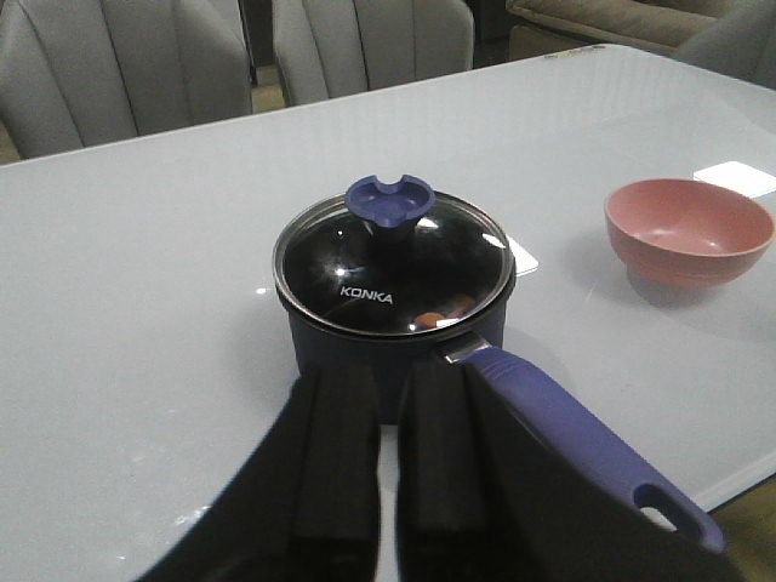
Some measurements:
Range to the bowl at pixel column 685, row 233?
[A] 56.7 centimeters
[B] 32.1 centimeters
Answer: A
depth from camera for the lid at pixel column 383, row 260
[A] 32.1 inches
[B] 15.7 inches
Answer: B
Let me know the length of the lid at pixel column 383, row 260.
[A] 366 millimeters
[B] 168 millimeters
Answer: B
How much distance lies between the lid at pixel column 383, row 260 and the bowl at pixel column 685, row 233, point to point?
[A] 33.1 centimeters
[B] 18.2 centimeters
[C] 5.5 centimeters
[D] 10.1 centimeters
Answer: A
